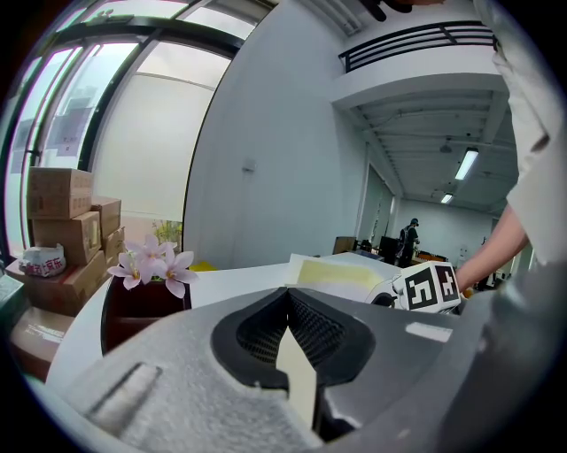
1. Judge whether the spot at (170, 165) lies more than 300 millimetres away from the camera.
Yep
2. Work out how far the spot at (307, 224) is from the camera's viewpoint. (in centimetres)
About 137.0 centimetres
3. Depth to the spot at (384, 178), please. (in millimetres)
About 3033 millimetres
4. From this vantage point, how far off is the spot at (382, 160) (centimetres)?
About 230.7 centimetres
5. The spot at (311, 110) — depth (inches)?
About 43.4 inches
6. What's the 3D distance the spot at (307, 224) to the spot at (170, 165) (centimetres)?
About 135.2 centimetres
